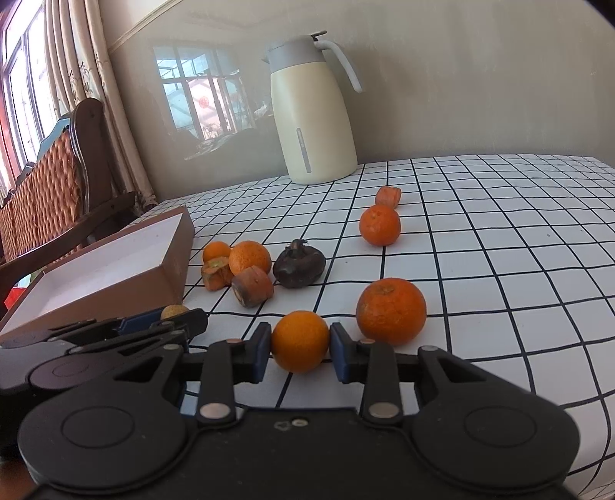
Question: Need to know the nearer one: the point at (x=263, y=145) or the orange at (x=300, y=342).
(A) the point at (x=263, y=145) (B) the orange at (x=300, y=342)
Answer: B

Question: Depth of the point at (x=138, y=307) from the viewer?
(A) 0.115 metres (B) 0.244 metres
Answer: B

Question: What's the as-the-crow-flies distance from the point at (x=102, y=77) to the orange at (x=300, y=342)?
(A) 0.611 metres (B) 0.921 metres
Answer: B

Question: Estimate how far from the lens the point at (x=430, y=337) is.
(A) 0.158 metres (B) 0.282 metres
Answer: A

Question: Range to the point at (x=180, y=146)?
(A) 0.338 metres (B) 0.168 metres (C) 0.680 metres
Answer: C

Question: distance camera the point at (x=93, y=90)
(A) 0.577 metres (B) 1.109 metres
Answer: A

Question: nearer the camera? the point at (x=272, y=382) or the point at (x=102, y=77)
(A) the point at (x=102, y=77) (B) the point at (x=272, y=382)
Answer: B

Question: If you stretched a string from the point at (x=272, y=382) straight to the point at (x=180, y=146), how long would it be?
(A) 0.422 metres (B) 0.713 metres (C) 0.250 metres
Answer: B

